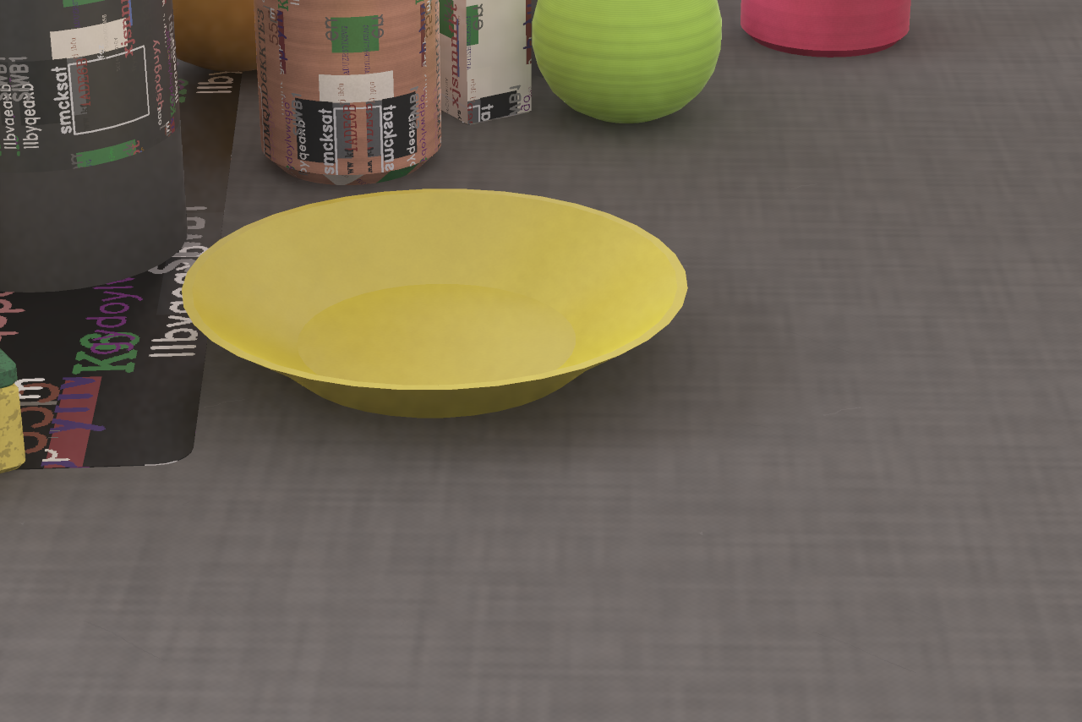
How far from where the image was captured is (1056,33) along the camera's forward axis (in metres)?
1.01

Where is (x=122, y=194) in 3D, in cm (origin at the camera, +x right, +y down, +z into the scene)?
(-13.1, -5.2, 76.4)

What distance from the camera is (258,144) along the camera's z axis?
88.7cm

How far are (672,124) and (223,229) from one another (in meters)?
0.18

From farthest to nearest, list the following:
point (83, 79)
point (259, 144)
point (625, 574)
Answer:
point (259, 144), point (83, 79), point (625, 574)

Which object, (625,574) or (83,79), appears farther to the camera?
(83,79)

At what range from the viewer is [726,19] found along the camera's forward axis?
3.356 feet

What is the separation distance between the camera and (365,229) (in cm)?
77.0

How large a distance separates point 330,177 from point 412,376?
16.3 centimetres

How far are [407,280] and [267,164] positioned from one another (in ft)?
0.42

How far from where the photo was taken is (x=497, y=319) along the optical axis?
73.7 centimetres

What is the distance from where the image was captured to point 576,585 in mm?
603

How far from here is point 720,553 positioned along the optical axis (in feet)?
2.02

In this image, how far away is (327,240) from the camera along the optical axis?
76.4cm

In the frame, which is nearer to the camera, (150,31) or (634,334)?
(634,334)

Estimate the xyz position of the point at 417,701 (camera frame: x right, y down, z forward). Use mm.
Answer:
(-28, 77, 556)

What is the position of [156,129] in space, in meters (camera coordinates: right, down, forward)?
(-0.121, -0.073, 0.769)

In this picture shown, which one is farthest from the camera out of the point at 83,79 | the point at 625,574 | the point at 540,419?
the point at 83,79

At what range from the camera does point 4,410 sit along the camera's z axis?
64.7cm

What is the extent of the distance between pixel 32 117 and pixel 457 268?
0.452 feet

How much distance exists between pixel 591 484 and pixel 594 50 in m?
0.26

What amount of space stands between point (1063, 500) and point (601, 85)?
29.4 cm

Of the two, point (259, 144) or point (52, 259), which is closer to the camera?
point (52, 259)
